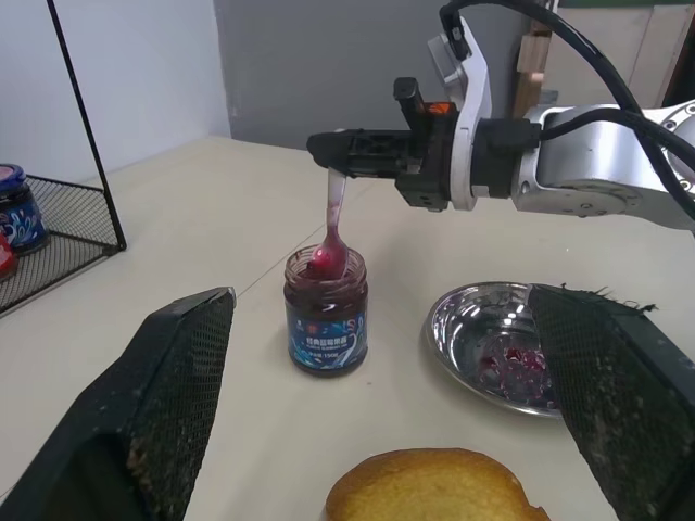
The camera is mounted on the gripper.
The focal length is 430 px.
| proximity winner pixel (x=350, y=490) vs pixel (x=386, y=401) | pixel (x=350, y=490) |
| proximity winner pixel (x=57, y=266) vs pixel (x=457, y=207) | pixel (x=457, y=207) |
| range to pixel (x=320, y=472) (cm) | 23.5 |
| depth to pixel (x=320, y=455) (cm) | 24.4 |
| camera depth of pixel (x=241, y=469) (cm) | 23.7 |
